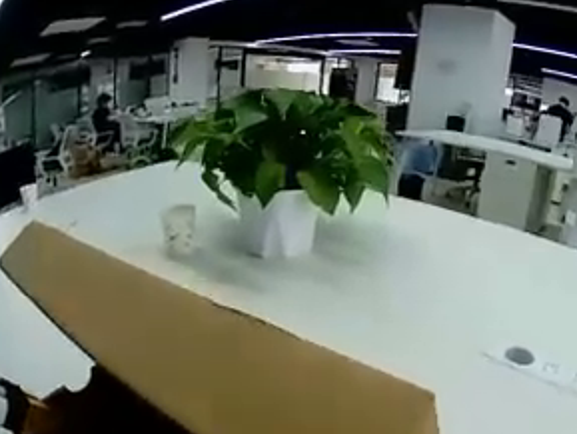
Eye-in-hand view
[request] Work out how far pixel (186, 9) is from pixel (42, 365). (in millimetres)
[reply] 6381 millimetres
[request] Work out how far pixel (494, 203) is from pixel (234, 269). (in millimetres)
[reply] 2777 millimetres
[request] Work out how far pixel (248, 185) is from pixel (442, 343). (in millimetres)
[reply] 393 millimetres
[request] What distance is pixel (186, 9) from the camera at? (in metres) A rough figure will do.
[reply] It's about 5.73 metres away.
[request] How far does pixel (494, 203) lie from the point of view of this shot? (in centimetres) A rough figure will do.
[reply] Around 295 centimetres.
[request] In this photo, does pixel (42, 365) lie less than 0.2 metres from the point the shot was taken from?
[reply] no
